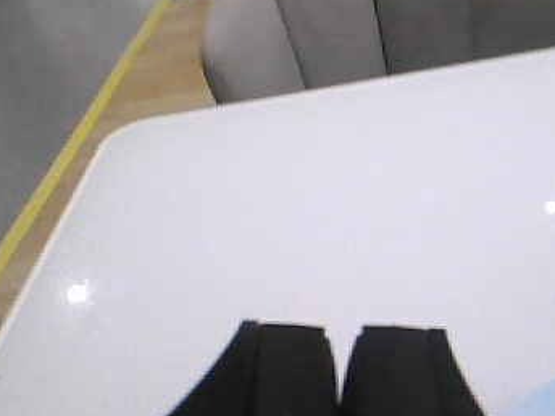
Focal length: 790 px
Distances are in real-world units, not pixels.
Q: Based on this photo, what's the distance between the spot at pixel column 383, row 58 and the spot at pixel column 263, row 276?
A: Approx. 59.0 cm.
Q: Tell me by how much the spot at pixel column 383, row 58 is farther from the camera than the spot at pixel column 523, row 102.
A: Approx. 38.6 cm.
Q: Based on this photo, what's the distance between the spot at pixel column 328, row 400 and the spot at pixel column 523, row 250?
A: Approx. 49.0 cm.
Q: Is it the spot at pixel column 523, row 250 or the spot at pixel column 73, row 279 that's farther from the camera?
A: The spot at pixel column 73, row 279.
